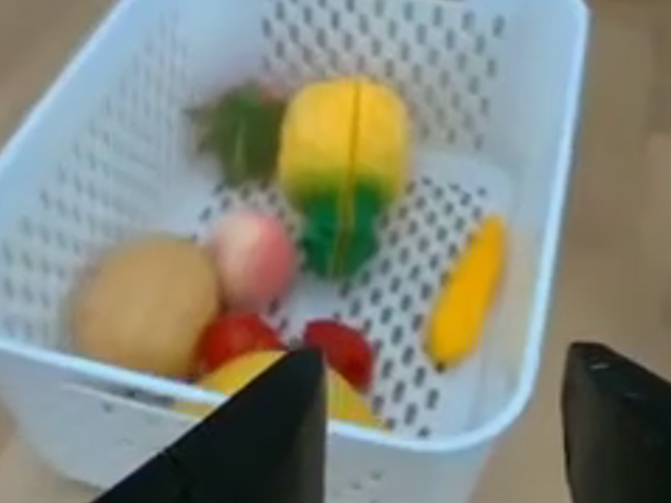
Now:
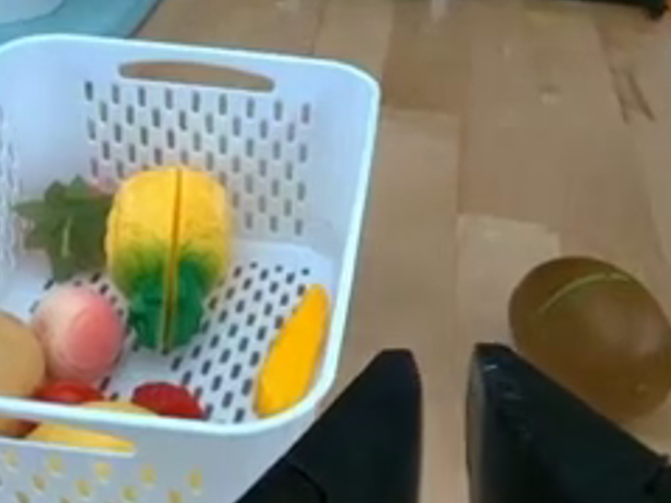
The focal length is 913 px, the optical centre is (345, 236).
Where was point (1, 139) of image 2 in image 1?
[175, 41]
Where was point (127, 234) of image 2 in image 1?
[302, 155]
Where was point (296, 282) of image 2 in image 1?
[471, 204]
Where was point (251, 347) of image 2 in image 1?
[422, 277]
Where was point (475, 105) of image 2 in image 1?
out of view
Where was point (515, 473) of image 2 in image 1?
on the gripper
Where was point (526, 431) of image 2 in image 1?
on the gripper
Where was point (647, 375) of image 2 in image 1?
out of view
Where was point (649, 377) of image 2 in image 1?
out of view
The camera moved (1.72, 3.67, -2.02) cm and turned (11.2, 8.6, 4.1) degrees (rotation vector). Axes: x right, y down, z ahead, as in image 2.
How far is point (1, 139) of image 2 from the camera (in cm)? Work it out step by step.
Match in image 1: (175, 41)
Lens distortion: small
Without the rotation = (175, 41) rotated by (-11.2, -8.6, -4.1) degrees = (25, 236)
Disparity in y = 236 − 139 = 97 px
Pixels from centre = 236 − 236 = 0 px
Depth = (focal length × move down − pixels from centre × move ahead) ÷ disparity = (913 × 3.67 − 0 × (-2.02)) ÷ 97 = (3350.71 − 0) ÷ 97 = 3350.71 ÷ 97 = 34.5 cm
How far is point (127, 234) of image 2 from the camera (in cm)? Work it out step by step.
Match in image 1: (302, 155)
Lens distortion: small
Without the rotation = (302, 155) rotated by (-11.2, -8.6, -4.1) degrees = (163, 343)
Disparity in y = 343 − 234 = 109 px
Pixels from centre = 343 − 236 = 107 px
Depth = (focal length × move down − pixels from centre × move ahead) ÷ disparity = (913 × 3.67 − 107 × (-2.02)) ÷ 109 = (3350.71 − (-216.14)) ÷ 109 = 3566.85 ÷ 109 = 32.7 cm
